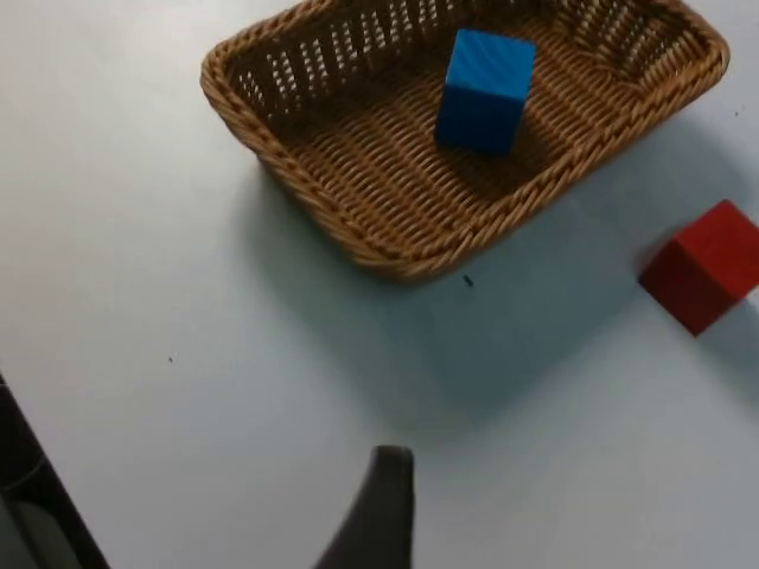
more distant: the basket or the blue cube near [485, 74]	The blue cube
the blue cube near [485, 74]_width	4.9 centimeters
